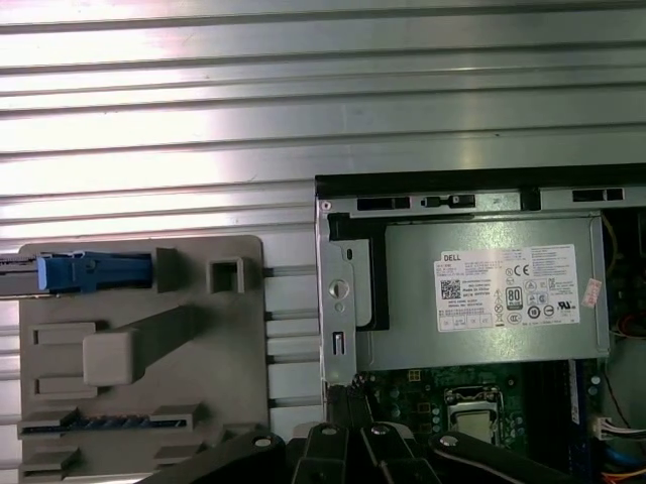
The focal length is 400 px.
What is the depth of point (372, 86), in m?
0.373
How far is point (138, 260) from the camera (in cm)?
30.1
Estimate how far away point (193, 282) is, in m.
0.358
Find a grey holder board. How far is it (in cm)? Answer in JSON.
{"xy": [207, 385], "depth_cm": 35.5}
